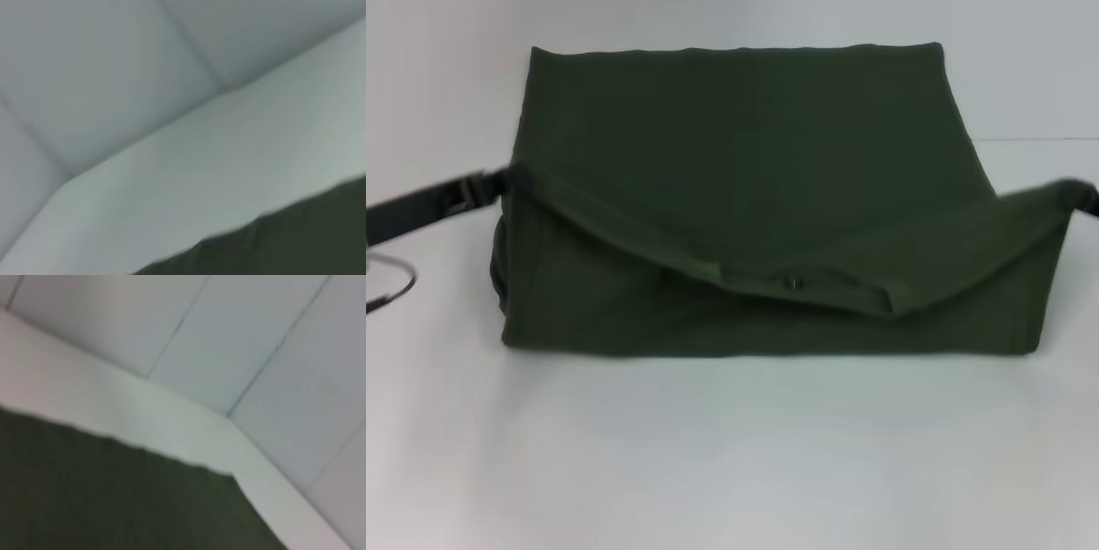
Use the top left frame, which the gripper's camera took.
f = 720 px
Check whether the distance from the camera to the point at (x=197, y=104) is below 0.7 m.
no
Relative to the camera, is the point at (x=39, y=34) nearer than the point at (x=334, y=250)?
no
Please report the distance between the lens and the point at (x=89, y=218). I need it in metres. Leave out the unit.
1.015
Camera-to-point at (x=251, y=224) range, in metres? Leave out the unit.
0.656
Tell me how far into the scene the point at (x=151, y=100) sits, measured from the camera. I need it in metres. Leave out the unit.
1.117
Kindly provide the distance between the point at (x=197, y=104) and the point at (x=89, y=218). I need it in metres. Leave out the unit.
0.235
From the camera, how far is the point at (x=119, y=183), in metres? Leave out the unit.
1.059
